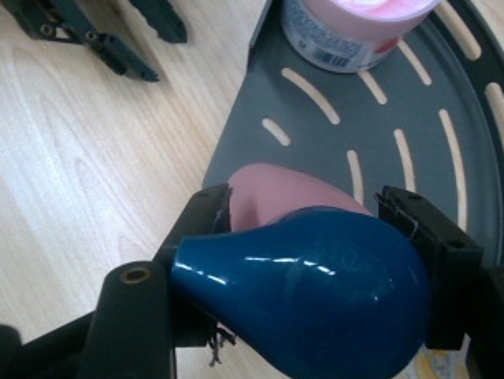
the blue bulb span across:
4 centimeters.
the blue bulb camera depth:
7 centimeters.
